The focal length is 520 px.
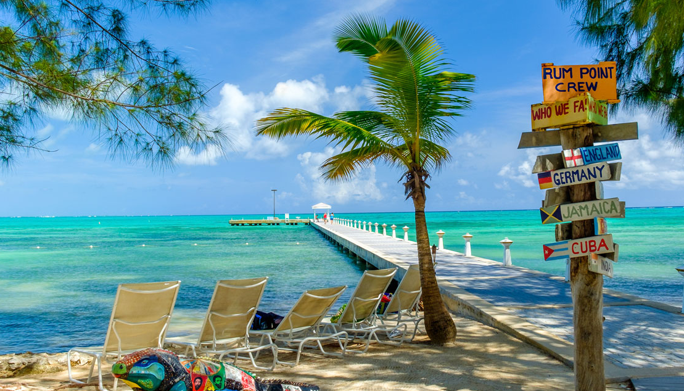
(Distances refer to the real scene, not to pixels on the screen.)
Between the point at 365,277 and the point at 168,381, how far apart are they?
295 centimetres

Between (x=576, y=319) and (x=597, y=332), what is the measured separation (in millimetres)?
150

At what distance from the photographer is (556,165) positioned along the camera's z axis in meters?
3.44

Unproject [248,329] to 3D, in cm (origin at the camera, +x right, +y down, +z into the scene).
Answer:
(-90, 130, 505)

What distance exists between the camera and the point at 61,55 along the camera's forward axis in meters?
4.93

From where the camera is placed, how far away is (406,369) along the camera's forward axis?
4724 mm

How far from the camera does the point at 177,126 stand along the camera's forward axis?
5204 millimetres

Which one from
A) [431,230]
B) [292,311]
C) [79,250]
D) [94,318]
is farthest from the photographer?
[431,230]

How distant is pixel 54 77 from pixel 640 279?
50.6 ft

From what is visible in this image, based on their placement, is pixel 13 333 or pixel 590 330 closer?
pixel 590 330

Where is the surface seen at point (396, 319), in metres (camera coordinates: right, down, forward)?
(0.76, 1.71, 7.08)

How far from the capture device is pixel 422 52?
5.55 meters

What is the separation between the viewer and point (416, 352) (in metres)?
5.45

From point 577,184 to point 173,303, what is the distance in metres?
3.52

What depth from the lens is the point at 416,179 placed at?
18.7ft

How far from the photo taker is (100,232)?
71.9 meters

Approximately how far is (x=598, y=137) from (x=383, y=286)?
3.18 m

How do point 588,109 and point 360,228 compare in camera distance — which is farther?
point 360,228

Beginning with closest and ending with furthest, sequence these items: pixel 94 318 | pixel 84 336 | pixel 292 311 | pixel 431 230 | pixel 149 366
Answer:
pixel 149 366
pixel 292 311
pixel 84 336
pixel 94 318
pixel 431 230

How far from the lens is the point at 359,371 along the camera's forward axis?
474 centimetres

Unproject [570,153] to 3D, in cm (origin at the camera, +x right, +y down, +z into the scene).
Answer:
(150, -27, 332)

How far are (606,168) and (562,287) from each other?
7.04m

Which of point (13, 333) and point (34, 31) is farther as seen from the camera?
point (13, 333)
